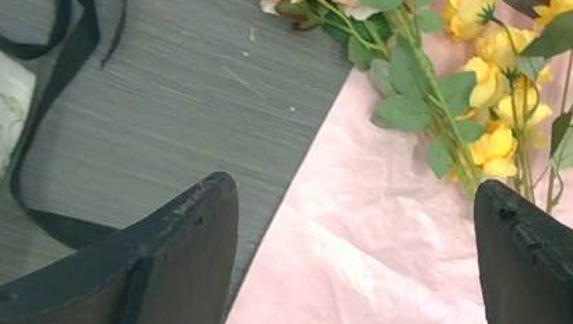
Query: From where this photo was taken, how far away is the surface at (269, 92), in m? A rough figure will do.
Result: 0.46 meters
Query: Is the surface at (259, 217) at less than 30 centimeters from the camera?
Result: no
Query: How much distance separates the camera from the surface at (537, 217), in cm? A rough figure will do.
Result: 11 centimeters
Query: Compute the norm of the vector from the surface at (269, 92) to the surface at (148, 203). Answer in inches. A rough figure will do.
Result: 5 inches
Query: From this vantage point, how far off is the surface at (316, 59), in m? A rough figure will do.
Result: 0.48 meters
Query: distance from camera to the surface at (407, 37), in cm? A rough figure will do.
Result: 45 centimeters
